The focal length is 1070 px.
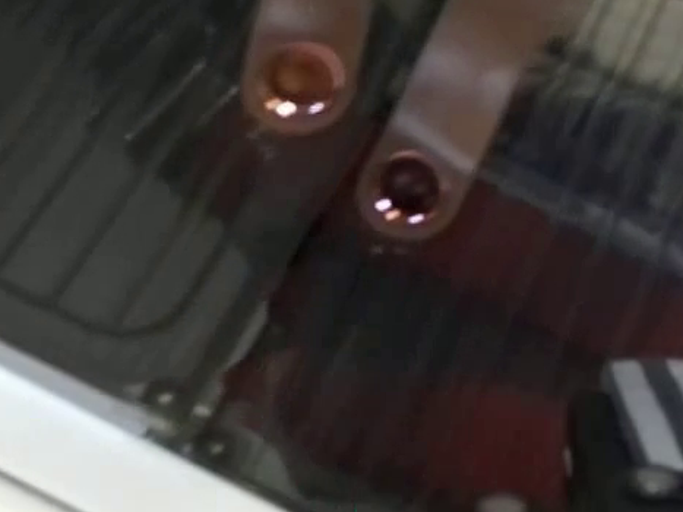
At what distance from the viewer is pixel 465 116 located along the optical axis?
0.663 ft

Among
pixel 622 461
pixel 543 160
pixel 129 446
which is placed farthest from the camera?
pixel 543 160

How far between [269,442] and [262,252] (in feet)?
0.122

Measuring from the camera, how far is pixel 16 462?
7.20 inches

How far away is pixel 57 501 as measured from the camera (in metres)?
0.181

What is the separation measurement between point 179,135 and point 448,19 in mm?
57

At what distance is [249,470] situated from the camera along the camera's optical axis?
0.189 meters

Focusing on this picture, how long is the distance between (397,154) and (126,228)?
0.052m

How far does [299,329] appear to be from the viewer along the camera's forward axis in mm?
202

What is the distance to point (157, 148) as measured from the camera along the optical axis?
214 mm

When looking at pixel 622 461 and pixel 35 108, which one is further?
pixel 35 108

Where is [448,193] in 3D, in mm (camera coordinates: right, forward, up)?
(21, 205, 12)

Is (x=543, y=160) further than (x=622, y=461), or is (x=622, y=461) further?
(x=543, y=160)

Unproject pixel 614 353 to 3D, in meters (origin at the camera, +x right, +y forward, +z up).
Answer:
(0.055, 0.209, -0.019)

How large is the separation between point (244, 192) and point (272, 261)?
1.5 centimetres

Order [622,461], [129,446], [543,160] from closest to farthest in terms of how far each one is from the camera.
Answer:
[622,461]
[129,446]
[543,160]

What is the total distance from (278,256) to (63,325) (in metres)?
0.041

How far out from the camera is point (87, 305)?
0.652 feet

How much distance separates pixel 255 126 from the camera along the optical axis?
0.712 ft

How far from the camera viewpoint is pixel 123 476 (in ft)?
0.601

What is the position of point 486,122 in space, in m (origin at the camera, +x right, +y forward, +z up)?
(0.028, 0.202, 0.025)

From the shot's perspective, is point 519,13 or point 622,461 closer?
point 622,461

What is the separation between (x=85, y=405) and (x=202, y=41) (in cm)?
8.0
